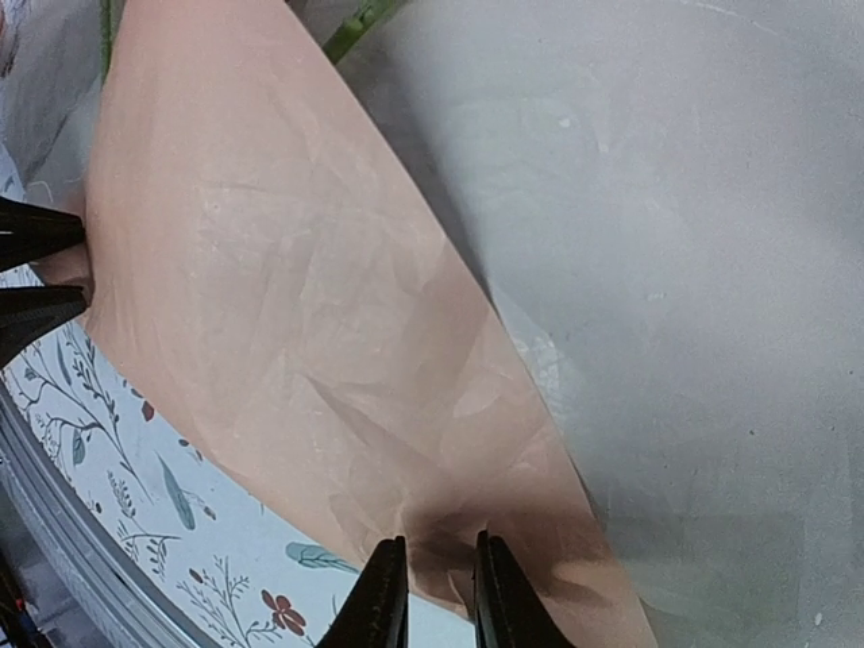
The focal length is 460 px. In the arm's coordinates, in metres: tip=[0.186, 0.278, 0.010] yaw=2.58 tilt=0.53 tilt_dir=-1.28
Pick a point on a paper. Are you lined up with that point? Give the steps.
Paper: pixel (286, 300)
Spot straight below the gripper: (446, 549)
Gap right in the image ~ -0.038 m
Gap up in the image ~ 0.057 m
Image right, in the arm's axes = (cos(yaw), sin(yaw)) = (cos(2.58), sin(2.58)) = (-0.846, 0.533)
Image up, in the arm's axes = (-sin(yaw), cos(yaw)) = (-0.533, -0.846)
Move = gap right * image right + gap up * image up = -0.038 * (-0.846, 0.533) + 0.057 * (-0.533, -0.846) = (0.002, -0.068) m
New position = tip + move = (0.186, 0.278) + (0.002, -0.068) = (0.188, 0.210) m
Distance to move = sqrt(0.002**2 + (-0.068)**2) = 0.068 m
Lined up (within 0.02 m)? 0.068 >= 0.02, so no
